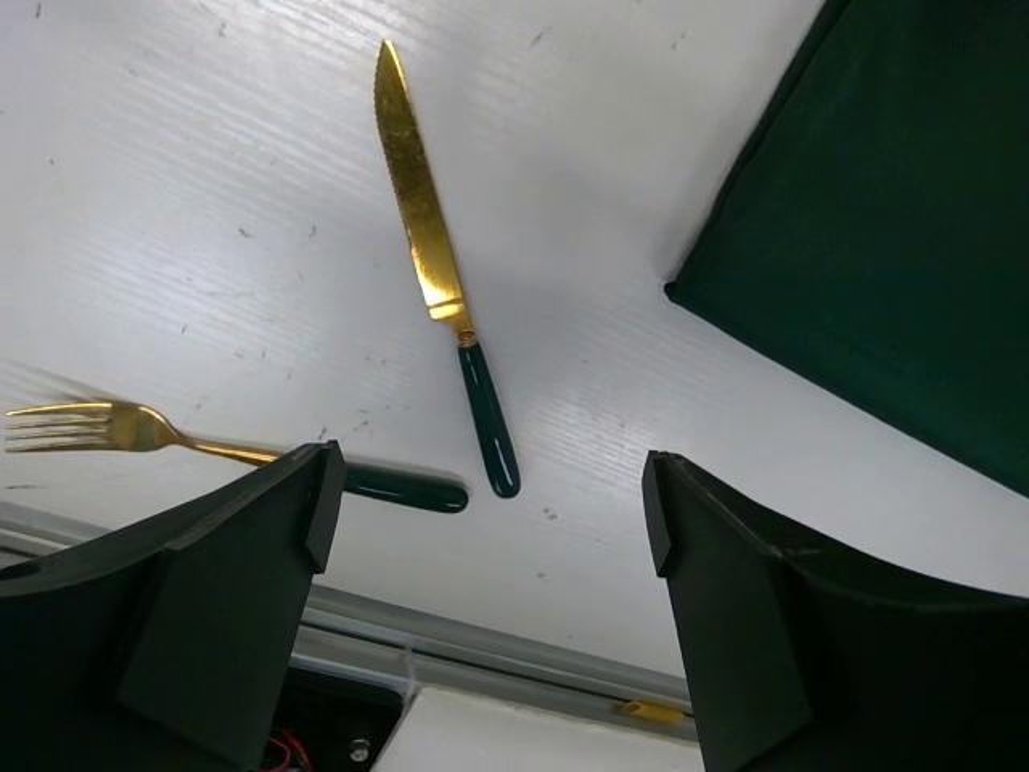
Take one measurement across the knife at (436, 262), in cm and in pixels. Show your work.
Physical size ≈ 18.9 cm
Edges: (378, 64), (505, 498)
Size in the image = √((505 − 378)² + (498 − 64)²) = 452 px
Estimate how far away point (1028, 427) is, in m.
0.316
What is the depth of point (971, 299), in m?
0.281
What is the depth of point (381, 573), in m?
0.325
